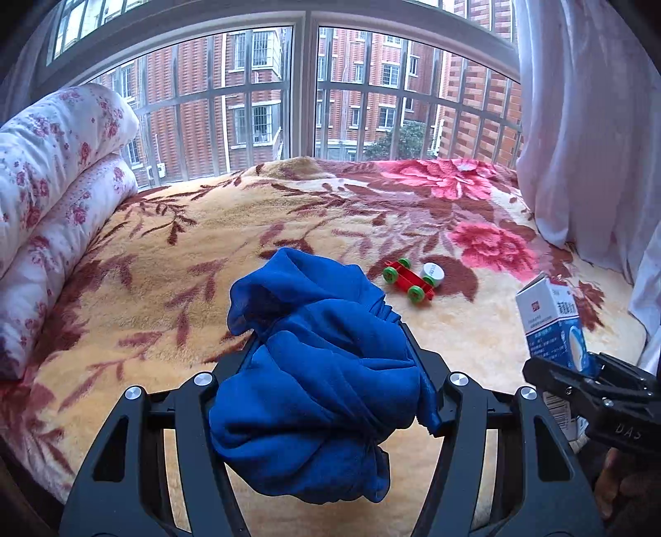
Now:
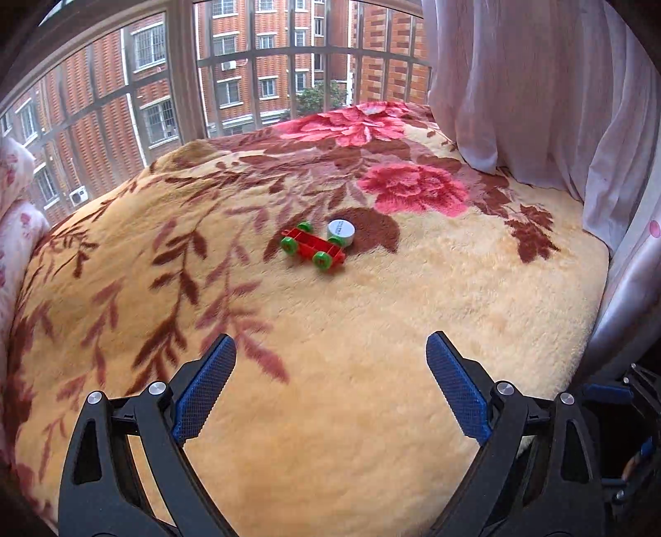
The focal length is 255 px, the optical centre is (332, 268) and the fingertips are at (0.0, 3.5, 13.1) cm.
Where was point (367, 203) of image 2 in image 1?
[454, 254]
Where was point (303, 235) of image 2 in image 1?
[402, 269]
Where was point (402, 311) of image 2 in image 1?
[472, 350]
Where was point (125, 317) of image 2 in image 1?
[222, 294]
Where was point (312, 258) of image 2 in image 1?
[407, 290]
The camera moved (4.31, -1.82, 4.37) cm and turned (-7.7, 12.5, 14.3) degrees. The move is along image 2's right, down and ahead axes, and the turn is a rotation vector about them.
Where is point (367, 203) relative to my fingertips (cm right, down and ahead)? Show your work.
Match in image 1: (454, 254)
Lens distortion: too large to triangulate
Estimated depth ≈ 34.3 cm
Right of the camera ≈ 4.7 cm
Down from the camera ≈ -9.0 cm
Offset = (right, down, depth) - fingertips = (4.7, -9.0, 34.3) - (0.0, 3.5, 13.1) = (4.7, -12.5, 21.2) cm
Between the fingers? no
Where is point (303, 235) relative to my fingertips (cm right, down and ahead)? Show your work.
Match in image 1: (402, 269)
Lens distortion: small
With the camera's turn undone = (402, 269) rotated by (7.7, -12.5, -14.3) degrees = (340, 225)
Disparity in x = 340 - 303 = 37 px
Pixels from centre = 340 - 332 = 8 px
Depth = (focal length * move right - pixels from centre * move ahead) / disparity = (255 * 4.31 - 8 * 4.37) / 37 = (1099.05 - 34.96) / 37 = 1064.09 / 37 = 28.8 cm
Right of the camera ≈ -3.4 cm
Down from the camera ≈ -3.8 cm
Offset = (right, down, depth) - fingertips = (-3.4, -3.8, 28.8) - (0.0, 3.5, 13.1) = (-3.4, -7.3, 15.7) cm
Between the fingers? no
